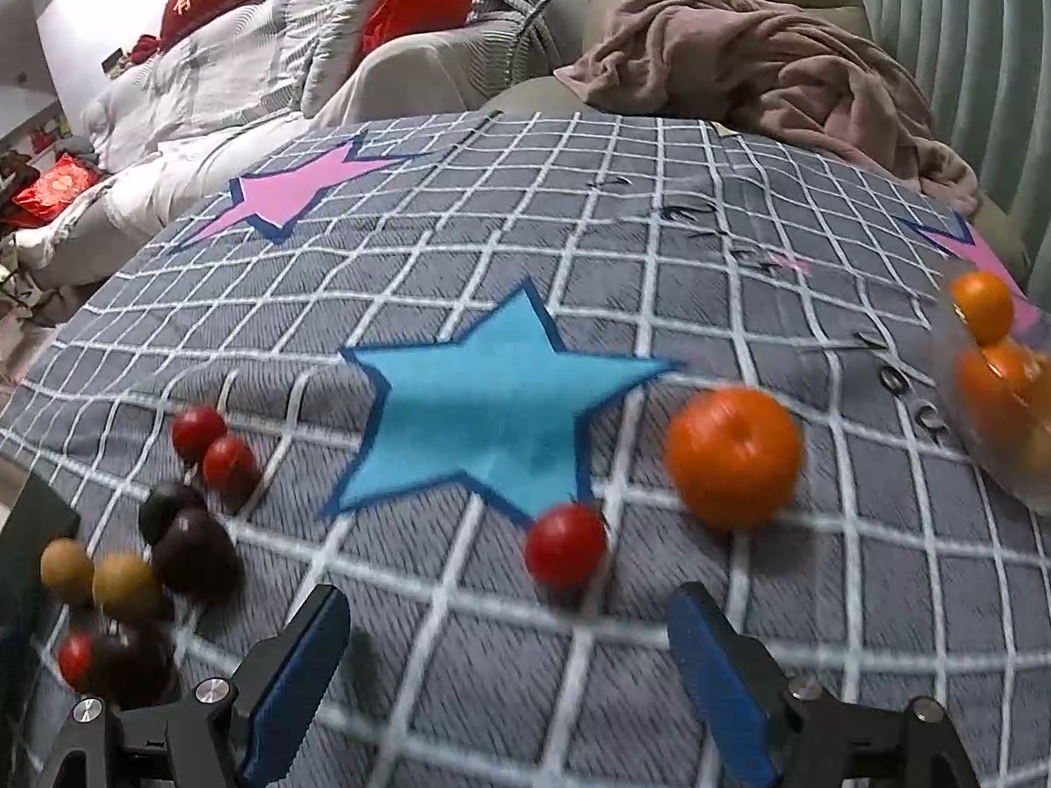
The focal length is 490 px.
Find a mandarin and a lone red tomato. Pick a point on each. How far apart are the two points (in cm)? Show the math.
Mandarin: pixel (735, 456), depth ≈ 11.3 cm
Lone red tomato: pixel (566, 545), depth ≈ 11.7 cm
Difference in the image plane ≈ 4.8 cm
Depth difference = 11.7 - 11.3 = 0.4 cm
Straight-line distance = √(difference in the image plane² + depth difference²) = √(4.8² + 0.4²) = 4.8 cm
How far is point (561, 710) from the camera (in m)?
0.108
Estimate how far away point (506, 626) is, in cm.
12.2
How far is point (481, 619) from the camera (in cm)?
12.4
